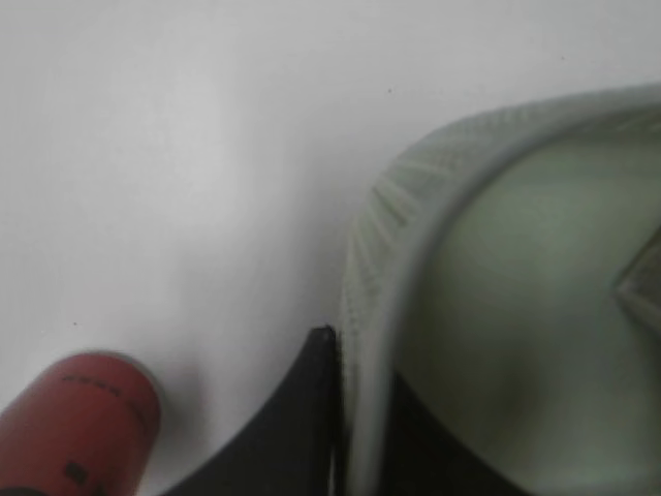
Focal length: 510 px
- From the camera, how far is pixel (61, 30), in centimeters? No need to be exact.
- roughly 19 cm
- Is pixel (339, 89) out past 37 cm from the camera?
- no
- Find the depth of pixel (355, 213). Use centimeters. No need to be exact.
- roughly 21 cm
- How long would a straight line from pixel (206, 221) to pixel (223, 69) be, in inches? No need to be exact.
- roughly 2 in
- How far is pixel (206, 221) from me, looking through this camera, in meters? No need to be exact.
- roughly 0.20 m
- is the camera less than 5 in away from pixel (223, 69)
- no
